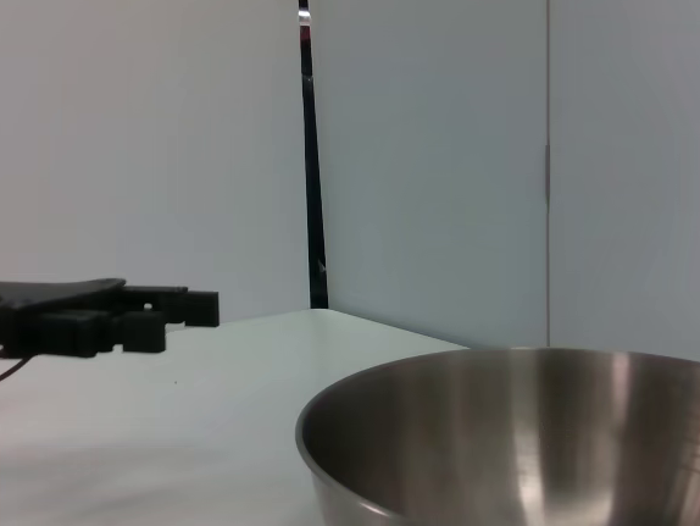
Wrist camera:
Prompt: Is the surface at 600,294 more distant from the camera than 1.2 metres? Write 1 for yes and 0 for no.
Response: 0

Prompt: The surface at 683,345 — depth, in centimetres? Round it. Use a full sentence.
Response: From the lens, the surface at 683,345 is about 56 centimetres away.

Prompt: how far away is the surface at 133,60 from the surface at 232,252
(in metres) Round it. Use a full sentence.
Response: A straight line from the surface at 232,252 to the surface at 133,60 would be 0.25 metres long.

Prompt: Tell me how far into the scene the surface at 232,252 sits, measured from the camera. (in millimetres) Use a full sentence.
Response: The camera is separated from the surface at 232,252 by 917 millimetres.

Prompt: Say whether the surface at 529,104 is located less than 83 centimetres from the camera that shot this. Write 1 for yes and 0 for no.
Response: 1

